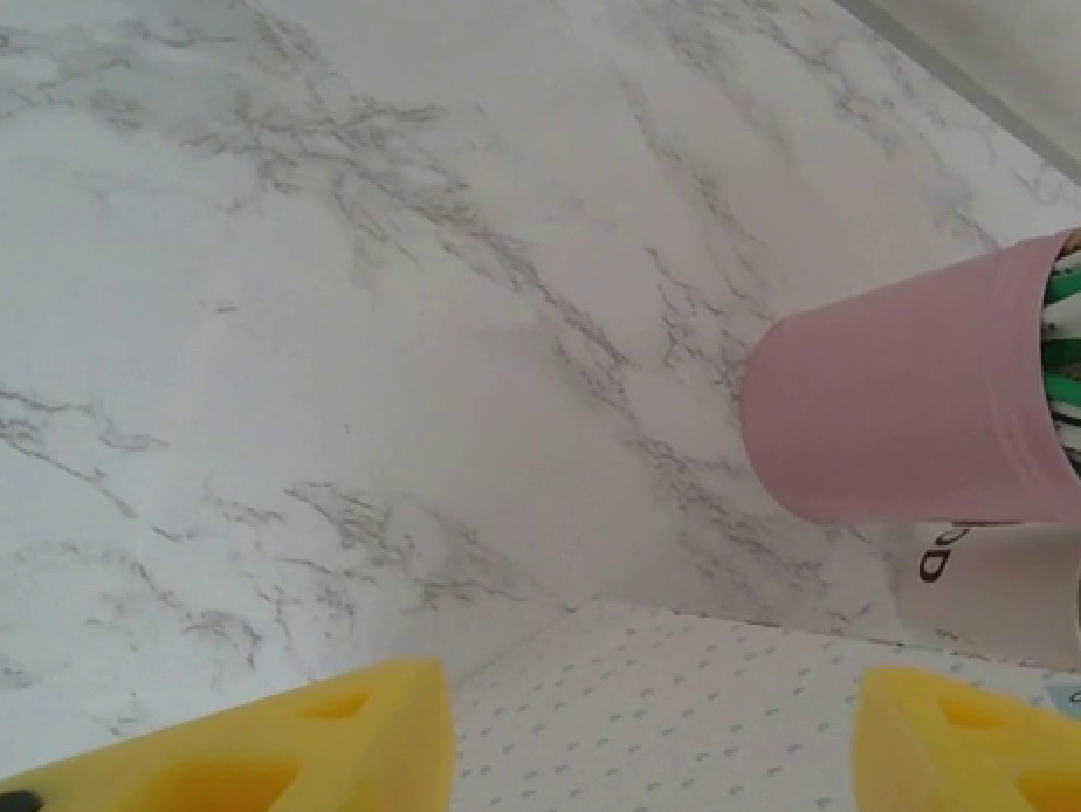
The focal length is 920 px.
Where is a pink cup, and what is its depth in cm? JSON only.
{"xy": [892, 401], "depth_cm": 35.2}
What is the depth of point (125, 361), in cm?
29.7
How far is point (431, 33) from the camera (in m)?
0.36
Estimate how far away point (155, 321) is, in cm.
30.3
